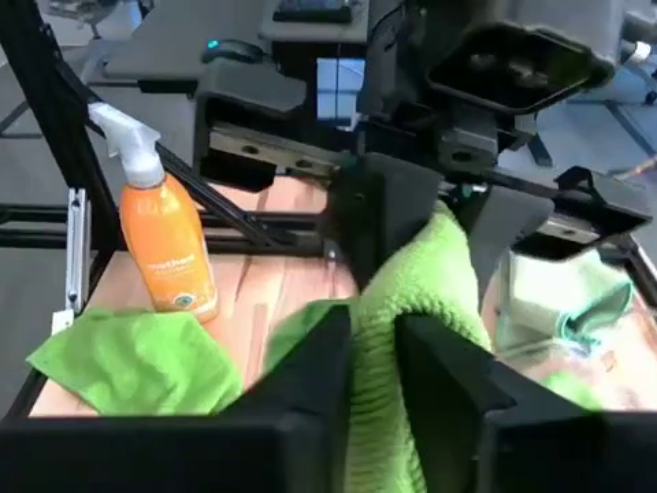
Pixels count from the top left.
Depth estimate for pixel (x=442, y=218), please. 14.8 cm
Estimate the distance between the camera and pixel (x=530, y=97). 14.1 cm
Does the camera see pixel (x=645, y=256) at a greater distance than pixel (x=553, y=359)? yes
How far away does pixel (x=39, y=412) sit from the point where this was shot? 46.3 cm
Out of pixel (x=19, y=217) and pixel (x=314, y=59), which one is the farther away? pixel (x=314, y=59)
Find the real distance, not the image one, between pixel (x=39, y=412) and pixel (x=553, y=359). 55.6 cm
